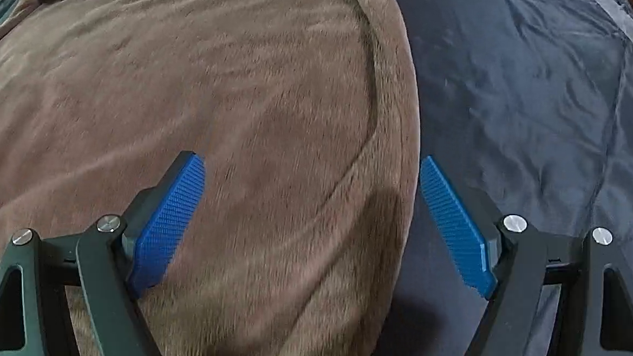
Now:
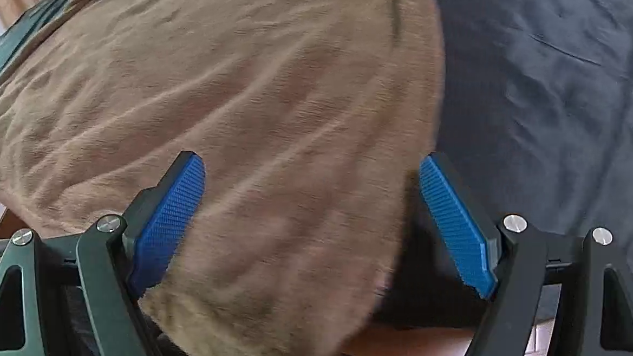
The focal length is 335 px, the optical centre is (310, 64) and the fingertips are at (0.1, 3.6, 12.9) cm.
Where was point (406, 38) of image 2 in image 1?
[382, 106]
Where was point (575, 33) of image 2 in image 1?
[551, 98]
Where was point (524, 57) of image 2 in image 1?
[499, 129]
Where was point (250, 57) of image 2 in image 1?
[206, 112]
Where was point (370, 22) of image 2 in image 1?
[341, 80]
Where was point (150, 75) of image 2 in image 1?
[98, 121]
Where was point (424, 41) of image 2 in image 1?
[401, 112]
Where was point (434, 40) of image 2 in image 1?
[411, 111]
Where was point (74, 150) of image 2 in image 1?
[22, 209]
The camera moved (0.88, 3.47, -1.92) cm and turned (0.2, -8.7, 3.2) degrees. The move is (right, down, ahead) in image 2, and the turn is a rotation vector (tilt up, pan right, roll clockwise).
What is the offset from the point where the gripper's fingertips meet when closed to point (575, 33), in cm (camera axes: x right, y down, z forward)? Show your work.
Match in image 1: (551, 98)
Lens distortion: too large to triangulate
Estimated depth ≈ 17.5 cm
Right of the camera ≈ 18.1 cm
Down from the camera ≈ -2.1 cm
Offset = (right, down, depth) - fingertips = (18.1, -2.1, 17.5) - (0.1, 3.6, 12.9) = (18.0, -5.7, 4.6) cm
Would the fingertips close on that exact spot? no
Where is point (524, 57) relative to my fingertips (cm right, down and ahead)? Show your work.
Match in image 1: (499, 129)
Lens distortion: too large to triangulate
Estimated depth ≈ 17.0 cm
Right of the camera ≈ 12.7 cm
Down from the camera ≈ -0.4 cm
Offset = (right, down, depth) - fingertips = (12.7, -0.4, 17.0) - (0.1, 3.6, 12.9) = (12.6, -4.0, 4.1) cm
Would the fingertips close on that exact spot? no
